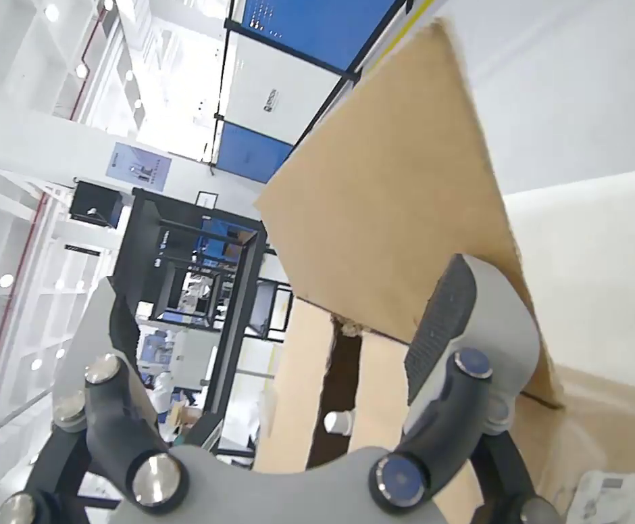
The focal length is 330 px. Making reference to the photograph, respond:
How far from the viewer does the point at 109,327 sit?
0.292ft

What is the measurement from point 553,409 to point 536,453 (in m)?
0.01

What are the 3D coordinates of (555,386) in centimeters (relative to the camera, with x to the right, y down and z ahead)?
(7.8, 4.1, 11.1)

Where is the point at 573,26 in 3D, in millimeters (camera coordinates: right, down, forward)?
(756, -683, 902)

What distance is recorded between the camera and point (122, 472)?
0.06 m

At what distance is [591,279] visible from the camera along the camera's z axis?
0.25 meters

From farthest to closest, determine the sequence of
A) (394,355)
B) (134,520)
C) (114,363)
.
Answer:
(394,355)
(114,363)
(134,520)

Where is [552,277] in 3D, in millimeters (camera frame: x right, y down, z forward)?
(191, 15, 275)

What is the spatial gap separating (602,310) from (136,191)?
86.0cm

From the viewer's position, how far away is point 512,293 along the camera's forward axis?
0.09m

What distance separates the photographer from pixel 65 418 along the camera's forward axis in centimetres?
7.1

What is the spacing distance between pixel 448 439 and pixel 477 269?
0.04m

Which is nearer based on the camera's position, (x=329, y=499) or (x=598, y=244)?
(x=329, y=499)

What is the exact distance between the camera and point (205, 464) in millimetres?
61

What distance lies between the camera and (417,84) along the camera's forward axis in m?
0.10

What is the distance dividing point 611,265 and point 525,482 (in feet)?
0.78

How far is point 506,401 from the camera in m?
0.08

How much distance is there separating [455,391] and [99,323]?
94 millimetres

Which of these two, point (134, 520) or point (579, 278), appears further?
point (579, 278)

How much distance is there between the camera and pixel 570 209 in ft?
0.90

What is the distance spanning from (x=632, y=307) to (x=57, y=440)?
0.31m

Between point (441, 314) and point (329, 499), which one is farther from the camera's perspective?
point (441, 314)

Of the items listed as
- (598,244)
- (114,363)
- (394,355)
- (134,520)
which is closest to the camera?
(134,520)
